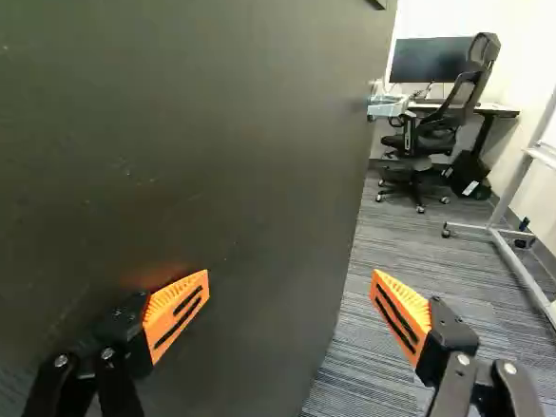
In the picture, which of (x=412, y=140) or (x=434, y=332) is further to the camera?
(x=412, y=140)

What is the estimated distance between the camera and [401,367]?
2.983ft

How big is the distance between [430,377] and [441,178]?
3148mm

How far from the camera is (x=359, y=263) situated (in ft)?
4.813

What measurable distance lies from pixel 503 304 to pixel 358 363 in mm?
899

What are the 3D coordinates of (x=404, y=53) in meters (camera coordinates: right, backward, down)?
(1.208, -2.250, -1.476)

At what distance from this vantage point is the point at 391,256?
1511mm

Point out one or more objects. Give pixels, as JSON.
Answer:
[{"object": "handle", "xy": [388, 106]}]

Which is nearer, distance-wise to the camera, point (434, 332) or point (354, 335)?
point (434, 332)

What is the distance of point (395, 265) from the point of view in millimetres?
1439

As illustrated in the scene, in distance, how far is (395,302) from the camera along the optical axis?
0.138 m

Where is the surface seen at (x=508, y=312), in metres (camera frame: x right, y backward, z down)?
(1.196, -1.099, 0.541)

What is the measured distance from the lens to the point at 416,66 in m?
2.267

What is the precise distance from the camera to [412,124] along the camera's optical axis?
1.793 m

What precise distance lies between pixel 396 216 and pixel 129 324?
2143 millimetres

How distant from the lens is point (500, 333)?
39.68 inches

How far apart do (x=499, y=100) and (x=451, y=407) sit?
325.4 cm

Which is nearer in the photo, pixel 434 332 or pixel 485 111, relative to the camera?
pixel 434 332
